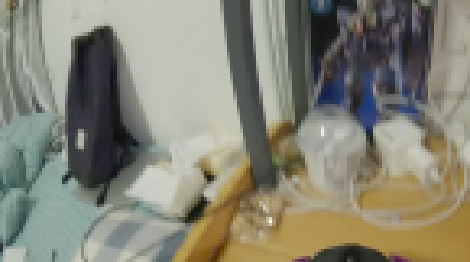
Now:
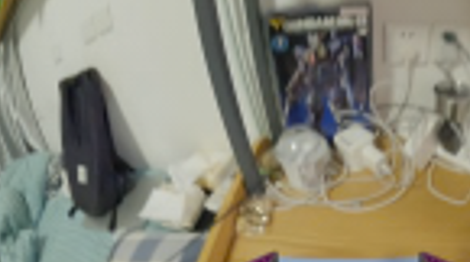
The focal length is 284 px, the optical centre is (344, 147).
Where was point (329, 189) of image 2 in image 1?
[359, 193]
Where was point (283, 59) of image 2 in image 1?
[322, 24]
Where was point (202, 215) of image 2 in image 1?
[198, 204]
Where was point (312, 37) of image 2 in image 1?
[362, 0]
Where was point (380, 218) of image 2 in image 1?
[424, 239]
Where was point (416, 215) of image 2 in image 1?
[469, 240]
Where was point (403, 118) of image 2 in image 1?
[456, 118]
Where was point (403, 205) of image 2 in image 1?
[453, 225]
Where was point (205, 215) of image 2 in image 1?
[202, 204]
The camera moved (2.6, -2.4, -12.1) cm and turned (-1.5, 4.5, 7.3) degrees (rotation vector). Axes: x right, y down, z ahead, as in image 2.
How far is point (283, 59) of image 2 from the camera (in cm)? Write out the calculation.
Match in image 1: (322, 24)
Lens distortion: too large to triangulate
Depth: about 51.1 cm
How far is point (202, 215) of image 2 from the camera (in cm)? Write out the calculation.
Match in image 1: (198, 204)
Lens distortion: too large to triangulate
Depth: about 63.2 cm
